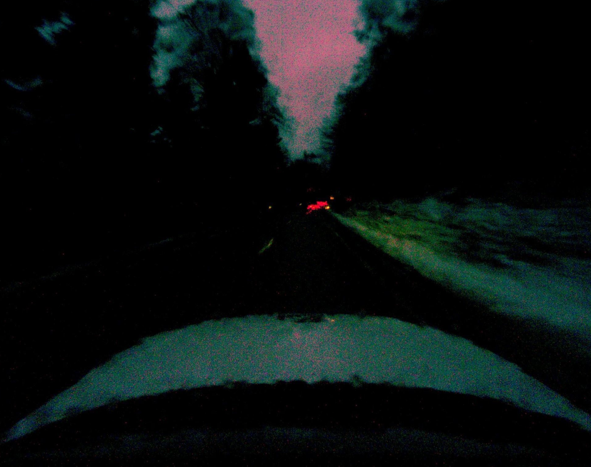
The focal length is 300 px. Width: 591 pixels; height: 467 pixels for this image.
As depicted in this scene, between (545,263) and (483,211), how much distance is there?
10.6 feet

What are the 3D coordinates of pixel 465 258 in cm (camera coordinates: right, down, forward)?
(408, 55, 704)

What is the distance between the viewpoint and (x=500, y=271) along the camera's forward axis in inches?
220

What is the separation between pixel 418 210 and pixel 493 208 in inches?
154

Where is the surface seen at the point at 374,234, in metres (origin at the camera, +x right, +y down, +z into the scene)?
(3.47, 0.01, 12.55)

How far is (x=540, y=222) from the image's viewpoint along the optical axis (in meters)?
6.08

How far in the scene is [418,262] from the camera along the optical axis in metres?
6.87

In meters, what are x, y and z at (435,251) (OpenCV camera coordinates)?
(3.96, 0.44, 8.22)

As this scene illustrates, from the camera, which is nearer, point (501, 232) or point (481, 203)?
point (501, 232)

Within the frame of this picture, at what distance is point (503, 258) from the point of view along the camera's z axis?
603 centimetres

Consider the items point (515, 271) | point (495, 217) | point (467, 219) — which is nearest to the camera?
point (515, 271)

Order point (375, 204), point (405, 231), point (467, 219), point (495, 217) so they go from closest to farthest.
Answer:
point (495, 217), point (467, 219), point (405, 231), point (375, 204)

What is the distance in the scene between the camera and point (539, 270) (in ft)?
16.7

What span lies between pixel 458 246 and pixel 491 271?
2.09 meters

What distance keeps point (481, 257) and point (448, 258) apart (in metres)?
0.81

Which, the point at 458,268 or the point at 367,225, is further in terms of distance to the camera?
the point at 367,225

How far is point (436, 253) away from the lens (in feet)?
26.3

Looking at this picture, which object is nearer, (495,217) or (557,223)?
(557,223)

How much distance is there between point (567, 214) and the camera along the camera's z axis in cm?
567

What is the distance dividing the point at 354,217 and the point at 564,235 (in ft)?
53.2

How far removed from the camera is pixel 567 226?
5463 mm

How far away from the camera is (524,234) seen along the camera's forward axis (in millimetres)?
6144

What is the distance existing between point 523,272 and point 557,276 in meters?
0.51
